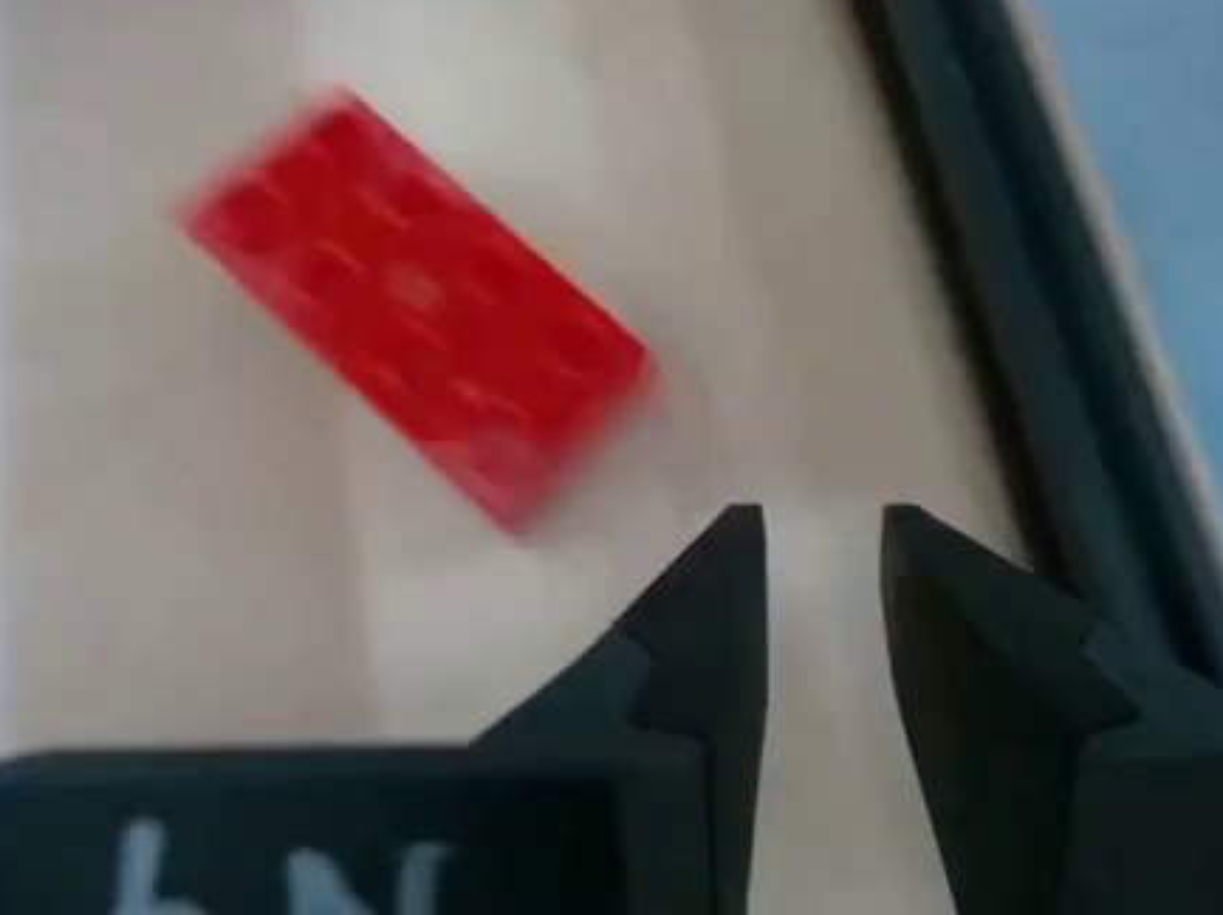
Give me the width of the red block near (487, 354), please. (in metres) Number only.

0.032

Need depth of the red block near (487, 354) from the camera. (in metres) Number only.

0.129

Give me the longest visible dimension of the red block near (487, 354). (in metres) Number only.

0.065

